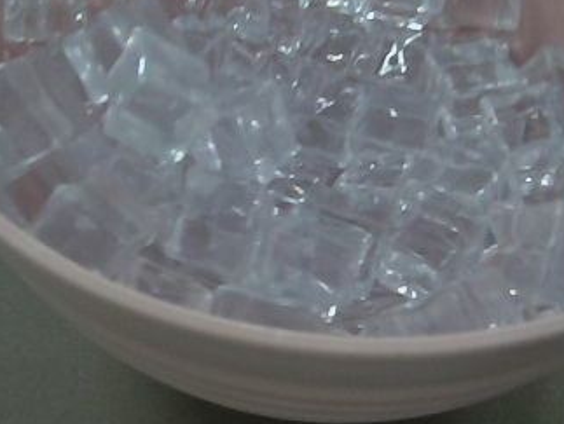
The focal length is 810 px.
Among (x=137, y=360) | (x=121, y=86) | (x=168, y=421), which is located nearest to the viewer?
(x=137, y=360)

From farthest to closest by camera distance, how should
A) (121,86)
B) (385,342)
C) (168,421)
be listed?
1. (168,421)
2. (121,86)
3. (385,342)

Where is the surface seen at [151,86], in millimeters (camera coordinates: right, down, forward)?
(-33, -31, 202)

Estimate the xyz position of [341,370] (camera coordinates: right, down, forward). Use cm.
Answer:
(1.0, 2.7, 13.8)

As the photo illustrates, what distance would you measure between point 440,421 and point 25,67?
14.7 cm

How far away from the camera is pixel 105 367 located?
235 mm

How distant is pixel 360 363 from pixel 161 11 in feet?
0.475

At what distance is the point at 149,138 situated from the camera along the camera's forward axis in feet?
0.665

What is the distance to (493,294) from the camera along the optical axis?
7.12 inches

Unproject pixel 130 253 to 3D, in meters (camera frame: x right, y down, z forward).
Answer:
(-0.033, 0.009, 0.177)

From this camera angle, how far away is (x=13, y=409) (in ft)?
0.736

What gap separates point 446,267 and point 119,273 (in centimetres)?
7.8

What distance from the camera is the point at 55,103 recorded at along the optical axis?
201 millimetres

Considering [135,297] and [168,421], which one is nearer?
[135,297]

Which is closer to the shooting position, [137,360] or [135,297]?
[135,297]

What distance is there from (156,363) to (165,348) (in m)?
0.013

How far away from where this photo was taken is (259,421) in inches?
8.91

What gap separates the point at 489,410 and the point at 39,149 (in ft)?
0.470

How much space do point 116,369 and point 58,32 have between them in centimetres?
9.7

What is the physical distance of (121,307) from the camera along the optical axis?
13.6 centimetres

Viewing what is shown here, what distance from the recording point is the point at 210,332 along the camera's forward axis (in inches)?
5.21

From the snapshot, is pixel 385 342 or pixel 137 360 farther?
pixel 137 360

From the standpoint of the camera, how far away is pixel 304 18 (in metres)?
0.253
